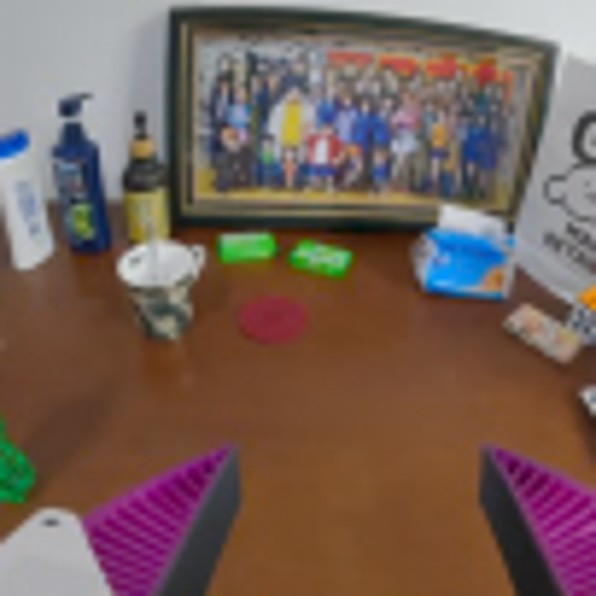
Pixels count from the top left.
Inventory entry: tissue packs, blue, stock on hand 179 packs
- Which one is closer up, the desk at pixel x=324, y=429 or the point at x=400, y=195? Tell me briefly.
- It's the desk at pixel x=324, y=429.
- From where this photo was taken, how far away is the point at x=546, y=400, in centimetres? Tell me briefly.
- Estimated at 56.5 cm.
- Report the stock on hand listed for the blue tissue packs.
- The stock on hand is 179 packs.
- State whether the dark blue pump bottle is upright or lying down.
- Upright
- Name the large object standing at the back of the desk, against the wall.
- A framed group photo
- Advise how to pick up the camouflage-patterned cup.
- Keep it level and grip the handle or the sides
